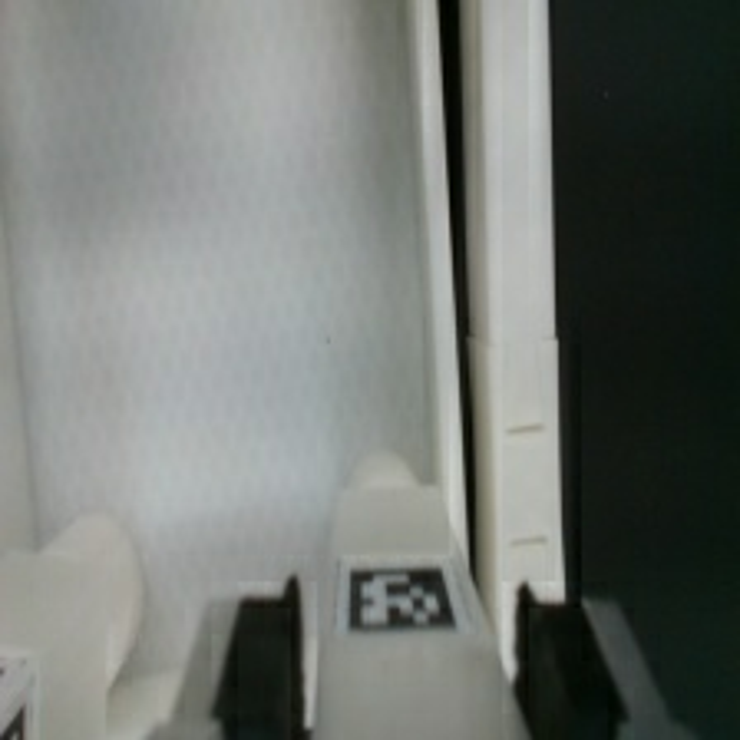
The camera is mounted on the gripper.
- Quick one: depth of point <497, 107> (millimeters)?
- 155 mm
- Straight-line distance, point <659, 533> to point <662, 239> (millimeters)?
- 61 mm
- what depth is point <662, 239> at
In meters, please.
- 0.190 m
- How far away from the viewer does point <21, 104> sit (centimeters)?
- 17.6 cm
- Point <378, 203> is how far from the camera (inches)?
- 7.2 in
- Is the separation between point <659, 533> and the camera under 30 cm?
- yes
